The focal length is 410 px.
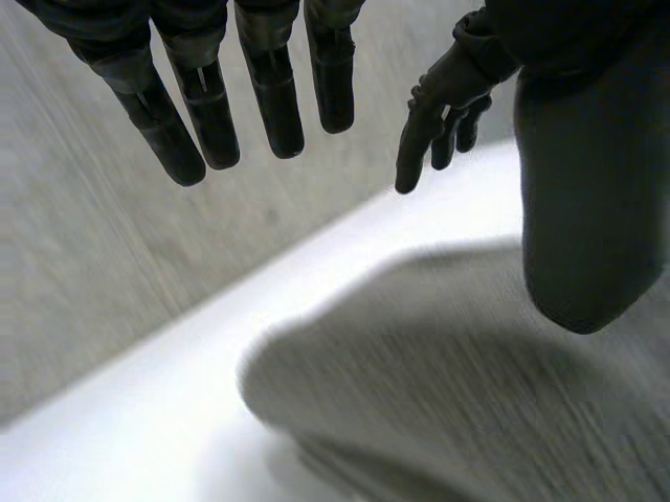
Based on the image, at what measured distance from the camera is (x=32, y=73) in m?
0.52

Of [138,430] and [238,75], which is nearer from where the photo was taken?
[138,430]

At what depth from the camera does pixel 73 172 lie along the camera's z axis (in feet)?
1.79

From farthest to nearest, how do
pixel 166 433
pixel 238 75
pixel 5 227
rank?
pixel 238 75, pixel 5 227, pixel 166 433

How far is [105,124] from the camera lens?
0.56m

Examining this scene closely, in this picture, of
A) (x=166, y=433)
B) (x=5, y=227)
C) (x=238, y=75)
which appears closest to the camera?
(x=166, y=433)

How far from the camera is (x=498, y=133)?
1059 millimetres

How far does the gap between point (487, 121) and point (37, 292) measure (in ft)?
3.27

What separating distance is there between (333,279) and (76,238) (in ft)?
1.14

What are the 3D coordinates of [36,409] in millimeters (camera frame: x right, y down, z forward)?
(-383, 198, 520)

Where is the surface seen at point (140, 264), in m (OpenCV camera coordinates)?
(-0.282, 0.014, 0.592)

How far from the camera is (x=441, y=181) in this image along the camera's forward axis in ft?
2.56

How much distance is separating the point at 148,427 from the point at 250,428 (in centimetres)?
11.8

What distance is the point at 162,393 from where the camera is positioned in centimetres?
43.4

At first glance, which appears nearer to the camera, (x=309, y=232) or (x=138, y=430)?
(x=138, y=430)

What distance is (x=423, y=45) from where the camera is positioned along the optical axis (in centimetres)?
91.4

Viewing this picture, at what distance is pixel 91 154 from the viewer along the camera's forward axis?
1.824ft

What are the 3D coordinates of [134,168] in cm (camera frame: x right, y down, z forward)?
(-28.9, -12.3, 58.6)

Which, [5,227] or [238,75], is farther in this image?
[238,75]

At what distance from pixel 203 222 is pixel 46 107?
9.74 inches

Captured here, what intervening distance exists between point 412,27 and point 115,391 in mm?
891

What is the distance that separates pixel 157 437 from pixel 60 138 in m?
0.41

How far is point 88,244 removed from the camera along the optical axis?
0.56 metres
